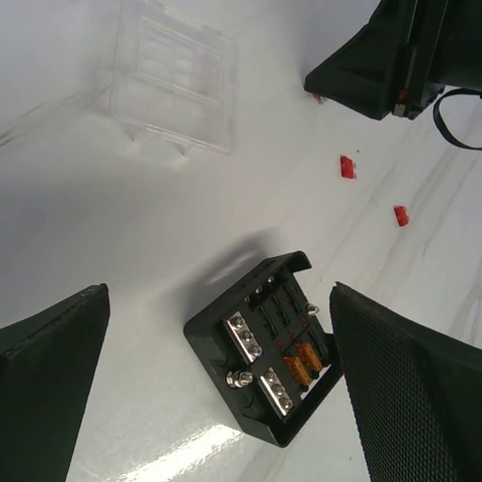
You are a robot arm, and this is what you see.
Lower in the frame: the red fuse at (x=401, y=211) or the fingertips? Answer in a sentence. The fingertips are lower in the frame.
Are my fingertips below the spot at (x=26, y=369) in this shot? No.
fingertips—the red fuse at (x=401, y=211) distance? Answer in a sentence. The red fuse at (x=401, y=211) is 29.5 cm away.
